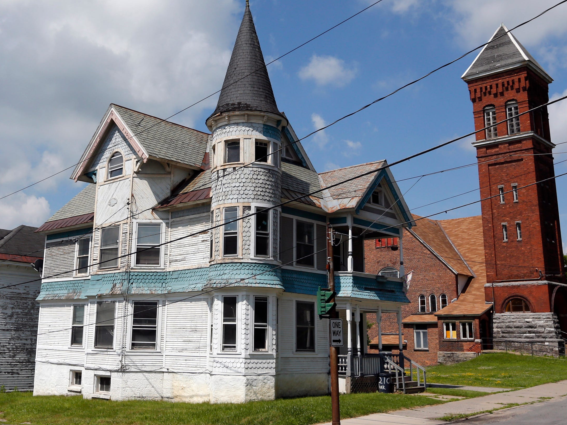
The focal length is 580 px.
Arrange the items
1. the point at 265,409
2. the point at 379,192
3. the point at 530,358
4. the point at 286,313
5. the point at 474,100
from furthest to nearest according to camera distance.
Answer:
the point at 474,100 → the point at 530,358 → the point at 379,192 → the point at 286,313 → the point at 265,409

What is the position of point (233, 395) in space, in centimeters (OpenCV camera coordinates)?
(-166, 605, 1900)

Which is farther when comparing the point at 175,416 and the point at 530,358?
the point at 530,358

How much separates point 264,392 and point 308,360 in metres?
2.66

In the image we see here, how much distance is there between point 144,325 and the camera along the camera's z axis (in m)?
21.9

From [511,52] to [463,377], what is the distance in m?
28.3

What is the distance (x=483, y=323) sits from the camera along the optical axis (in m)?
42.5

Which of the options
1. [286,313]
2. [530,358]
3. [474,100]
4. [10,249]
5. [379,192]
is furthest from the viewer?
[474,100]

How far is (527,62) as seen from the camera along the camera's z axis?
45077 millimetres

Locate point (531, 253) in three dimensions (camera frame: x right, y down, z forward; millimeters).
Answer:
(17764, 2959, 42805)

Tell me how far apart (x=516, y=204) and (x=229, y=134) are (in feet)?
99.0

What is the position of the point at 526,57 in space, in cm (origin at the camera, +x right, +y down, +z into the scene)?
(1849, -1186, 4556)

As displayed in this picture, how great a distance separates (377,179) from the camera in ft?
77.1

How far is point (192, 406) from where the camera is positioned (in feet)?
62.6

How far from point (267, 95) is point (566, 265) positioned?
41.3 meters

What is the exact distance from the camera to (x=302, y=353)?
21.1 meters

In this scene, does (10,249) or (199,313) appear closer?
(199,313)

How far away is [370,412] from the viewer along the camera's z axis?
17.0m

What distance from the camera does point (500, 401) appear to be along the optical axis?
1997 centimetres

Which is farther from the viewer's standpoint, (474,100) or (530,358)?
(474,100)

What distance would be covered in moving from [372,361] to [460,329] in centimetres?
2172

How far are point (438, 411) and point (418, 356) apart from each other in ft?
87.0

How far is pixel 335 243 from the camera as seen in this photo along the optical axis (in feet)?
75.2
